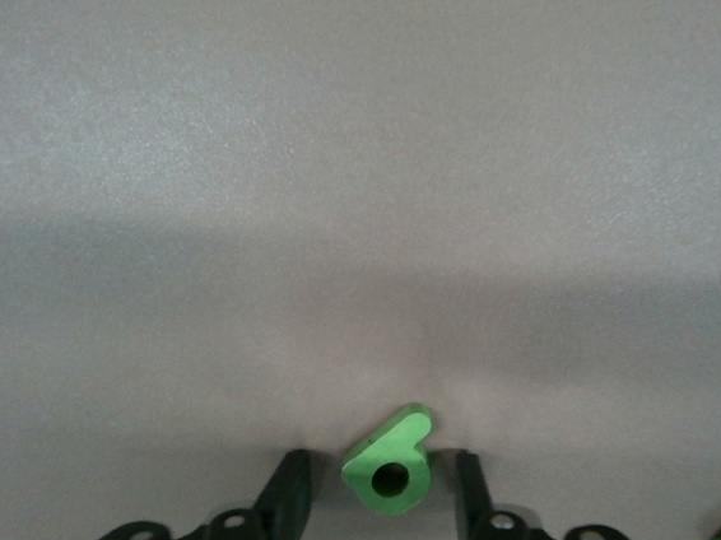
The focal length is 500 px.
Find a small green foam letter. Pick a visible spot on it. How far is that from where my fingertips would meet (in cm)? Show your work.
Where the fingertips would meet: at (380, 497), depth ≈ 16.4 cm
Small green foam letter: at (386, 468), depth ≈ 15.6 cm
Ahead = object depth - fingertip depth = 15.6 - 16.4 = -0.8 cm
Right of the fingertips ≈ 0.2 cm
Down from the fingertips ≈ -1.3 cm
Total distance = sqrt(ahead^2 + right^2 + down^2) = sqrt((-0.8)^2 + 0.2^2 + (-1.3)^2) = 1.5 cm
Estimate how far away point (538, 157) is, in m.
0.14
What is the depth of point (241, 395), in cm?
15.1
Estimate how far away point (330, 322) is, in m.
0.15
